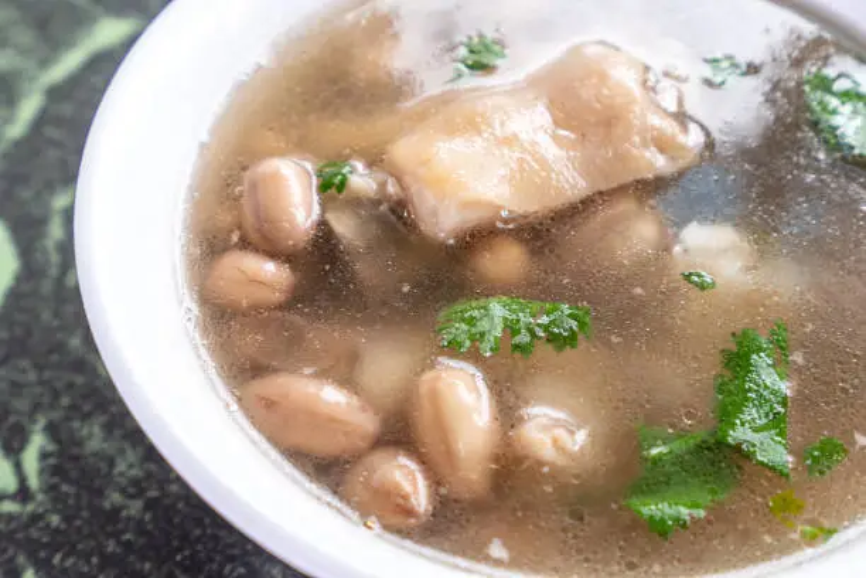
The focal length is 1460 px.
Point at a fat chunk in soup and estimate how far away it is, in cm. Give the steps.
Location: (541, 143)
Edge pixels: (405, 183), (679, 112)
Size in the image = √((679 − 405)² + (183 − 112)²) = 283 px
Physical size ≈ 4.0 cm
Depth = focal length × physical size ÷ size in the image = 1460 × 4.0 ÷ 283 = 20.6 cm
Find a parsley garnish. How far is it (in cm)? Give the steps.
Location: (512, 322)
Edge pixels: (436, 329), (589, 323)
Size in the image = √((589 − 436)² + (329 − 323)²) = 153 px
Physical size ≈ 2.0 cm
Depth = focal length × physical size ÷ size in the image = 1460 × 2.0 ÷ 153 = 19.1 cm
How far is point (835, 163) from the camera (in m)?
0.21
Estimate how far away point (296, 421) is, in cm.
18.4
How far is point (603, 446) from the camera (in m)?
0.18
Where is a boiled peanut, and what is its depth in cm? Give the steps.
Location: (310, 415)
Edge pixels: (241, 394), (378, 435)
Size in the image = √((378 − 241)² + (435 − 394)²) = 143 px
Physical size ≈ 1.8 cm
Depth = focal length × physical size ÷ size in the image = 1460 × 1.8 ÷ 143 = 18.4 cm
